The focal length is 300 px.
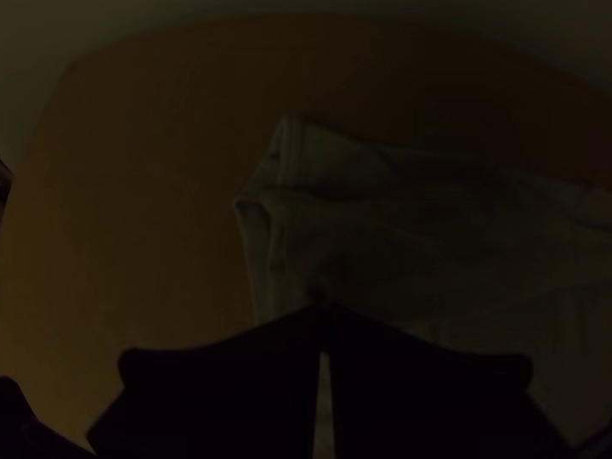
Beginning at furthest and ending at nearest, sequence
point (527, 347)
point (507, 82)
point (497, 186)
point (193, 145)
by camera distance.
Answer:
point (507, 82) → point (193, 145) → point (497, 186) → point (527, 347)

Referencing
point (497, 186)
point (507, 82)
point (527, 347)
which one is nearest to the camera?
point (527, 347)

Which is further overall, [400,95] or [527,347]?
[400,95]

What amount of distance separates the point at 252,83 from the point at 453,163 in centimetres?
16.8

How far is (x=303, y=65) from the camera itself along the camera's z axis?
230 millimetres

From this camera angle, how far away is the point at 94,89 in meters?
0.23

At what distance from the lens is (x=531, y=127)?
0.22 meters

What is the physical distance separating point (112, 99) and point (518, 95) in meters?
0.43

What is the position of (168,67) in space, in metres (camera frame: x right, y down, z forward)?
(-0.137, -0.158, 0.233)

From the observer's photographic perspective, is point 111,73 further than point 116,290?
Yes

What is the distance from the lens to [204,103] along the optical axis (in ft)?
0.70

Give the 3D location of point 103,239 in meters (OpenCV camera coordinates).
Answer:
(-0.144, 0.006, 0.172)

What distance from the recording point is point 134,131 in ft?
0.67

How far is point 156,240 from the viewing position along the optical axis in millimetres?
172

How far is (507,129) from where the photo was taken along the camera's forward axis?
0.21 meters

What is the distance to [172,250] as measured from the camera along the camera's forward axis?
170mm

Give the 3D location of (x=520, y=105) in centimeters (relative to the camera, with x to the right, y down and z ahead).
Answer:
(22.6, -13.4, 23.1)

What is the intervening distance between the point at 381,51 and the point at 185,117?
0.19 meters

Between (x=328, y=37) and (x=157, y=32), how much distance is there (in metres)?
0.21

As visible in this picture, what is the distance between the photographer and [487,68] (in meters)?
0.25

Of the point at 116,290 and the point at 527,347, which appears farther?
the point at 116,290

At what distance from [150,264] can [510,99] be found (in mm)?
356

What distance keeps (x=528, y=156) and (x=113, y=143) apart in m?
0.36
